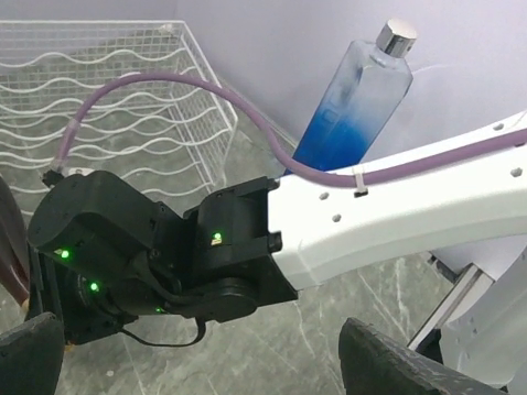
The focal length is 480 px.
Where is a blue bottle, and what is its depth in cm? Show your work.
Pixel: (367, 88)
Endpoints: (332, 81), (392, 113)
Span in the image = sqrt((392 - 332)^2 + (113 - 81)^2) = 68 px
Real span ≈ 7.5 cm
Depth = focal length * real span / span in the image = 480 * 7.5 / 68 = 52.9 cm
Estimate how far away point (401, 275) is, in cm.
71.1
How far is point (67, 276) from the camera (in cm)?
39.5
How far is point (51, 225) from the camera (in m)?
0.300
